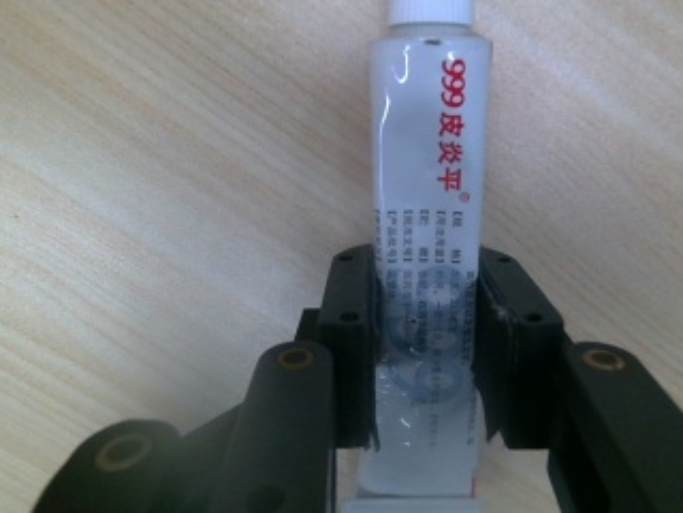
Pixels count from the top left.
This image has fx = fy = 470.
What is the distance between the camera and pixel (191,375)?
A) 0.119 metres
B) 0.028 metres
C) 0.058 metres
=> A) 0.119 metres
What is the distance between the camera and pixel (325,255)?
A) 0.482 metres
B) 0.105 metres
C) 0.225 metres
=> B) 0.105 metres
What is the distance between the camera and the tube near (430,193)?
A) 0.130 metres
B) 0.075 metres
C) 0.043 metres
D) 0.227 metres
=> B) 0.075 metres
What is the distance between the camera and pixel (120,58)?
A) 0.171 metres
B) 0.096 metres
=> B) 0.096 metres
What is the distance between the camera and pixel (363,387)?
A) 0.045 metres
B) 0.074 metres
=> B) 0.074 metres
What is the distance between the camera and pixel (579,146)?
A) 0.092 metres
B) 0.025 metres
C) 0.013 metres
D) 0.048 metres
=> A) 0.092 metres
